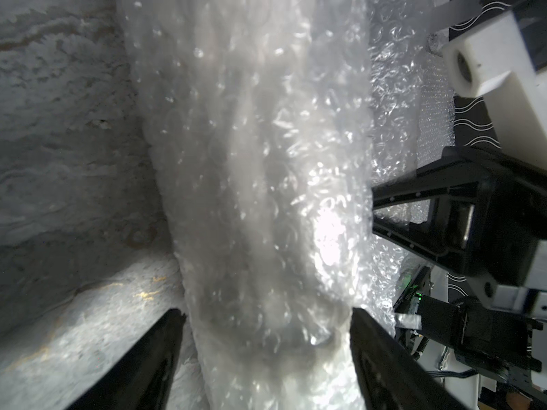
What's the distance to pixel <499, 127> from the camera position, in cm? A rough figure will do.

~14 cm

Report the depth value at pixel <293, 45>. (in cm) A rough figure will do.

~6 cm

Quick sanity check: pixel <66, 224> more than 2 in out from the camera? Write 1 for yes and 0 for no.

1

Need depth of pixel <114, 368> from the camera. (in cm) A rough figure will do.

~6 cm

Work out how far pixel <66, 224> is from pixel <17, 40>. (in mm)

~67 mm

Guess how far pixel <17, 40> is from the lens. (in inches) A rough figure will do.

~3 in

